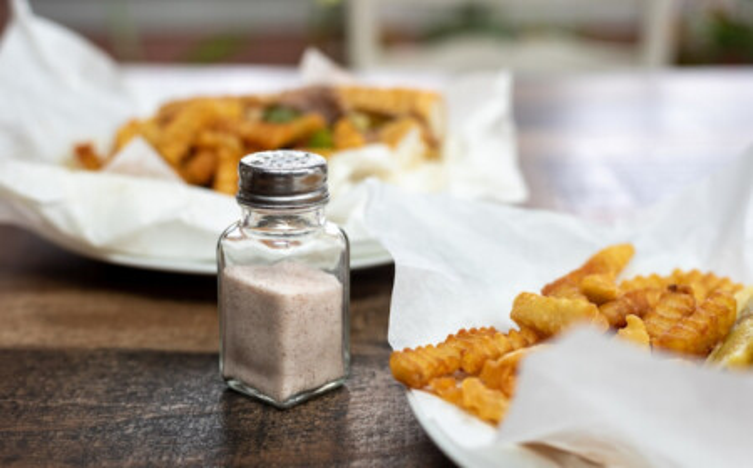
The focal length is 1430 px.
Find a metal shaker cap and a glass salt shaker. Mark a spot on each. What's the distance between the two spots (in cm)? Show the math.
Metal shaker cap: at (281, 179), depth ~ 60.7 cm
Glass salt shaker: at (285, 284), depth ~ 61.6 cm
Difference across the image ~ 4.5 cm
Depth difference = 61.6 - 60.7 = 0.9 cm
Distance = sqrt(difference across the image**2 + depth difference**2) = sqrt(4.5**2 + 0.9**2) = 4.6 cm
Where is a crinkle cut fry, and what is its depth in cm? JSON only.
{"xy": [455, 355], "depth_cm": 57.7}
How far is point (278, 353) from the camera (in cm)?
61.1
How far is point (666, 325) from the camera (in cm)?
60.0
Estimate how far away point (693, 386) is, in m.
0.469
